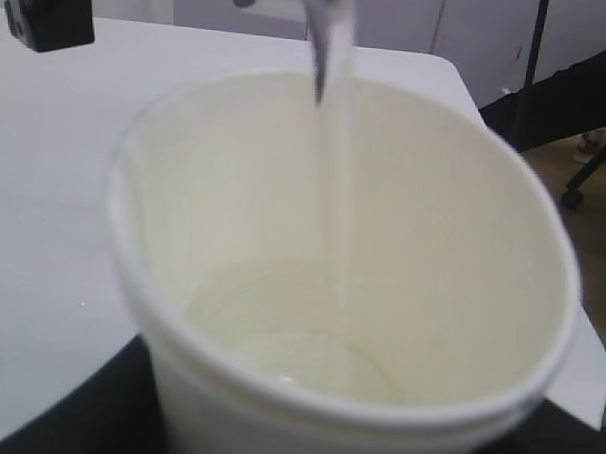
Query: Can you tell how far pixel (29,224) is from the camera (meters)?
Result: 0.297 meters
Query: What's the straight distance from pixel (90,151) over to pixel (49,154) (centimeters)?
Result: 2.5 centimeters
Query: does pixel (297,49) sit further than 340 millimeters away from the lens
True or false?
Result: true
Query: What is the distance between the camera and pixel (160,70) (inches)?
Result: 19.2 inches
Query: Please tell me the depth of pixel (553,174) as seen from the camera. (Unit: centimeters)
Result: 191.5 centimeters
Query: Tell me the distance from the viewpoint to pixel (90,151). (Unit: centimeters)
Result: 36.6 centimeters
